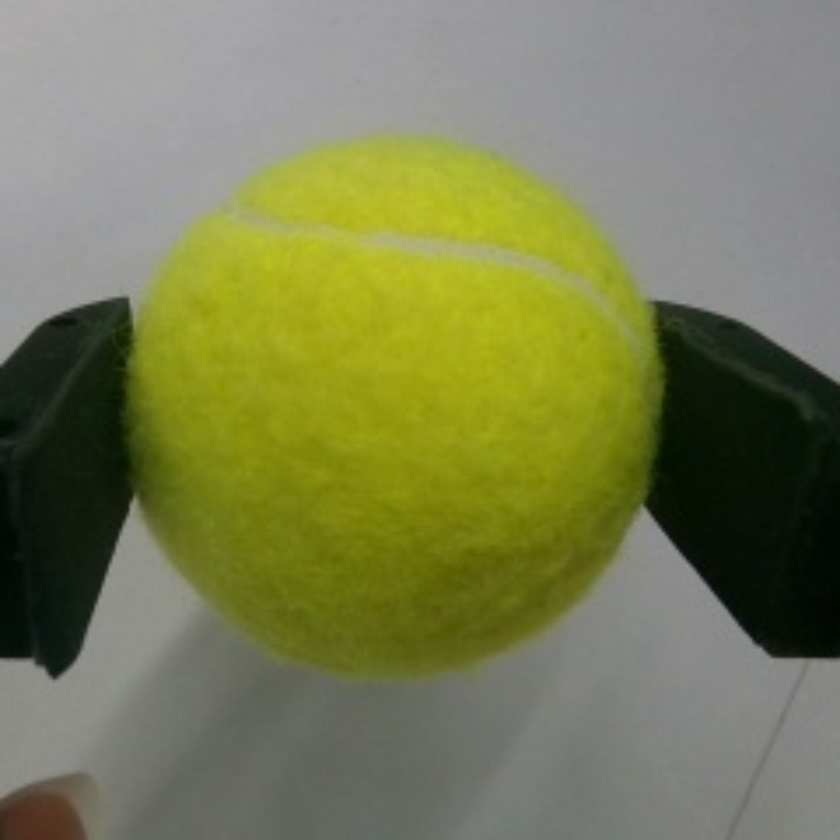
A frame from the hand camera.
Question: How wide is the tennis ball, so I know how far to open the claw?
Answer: 67 mm.

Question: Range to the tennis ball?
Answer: 81 mm.

